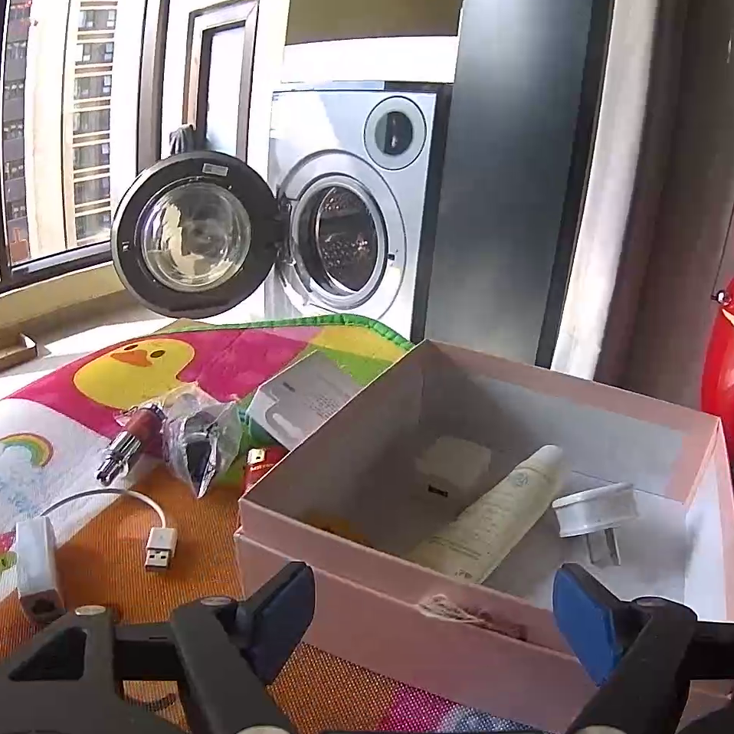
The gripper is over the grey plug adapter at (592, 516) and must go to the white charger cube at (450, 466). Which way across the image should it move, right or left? Left
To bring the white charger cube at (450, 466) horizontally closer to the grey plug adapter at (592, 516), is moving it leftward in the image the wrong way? Yes
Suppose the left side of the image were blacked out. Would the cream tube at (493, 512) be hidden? No
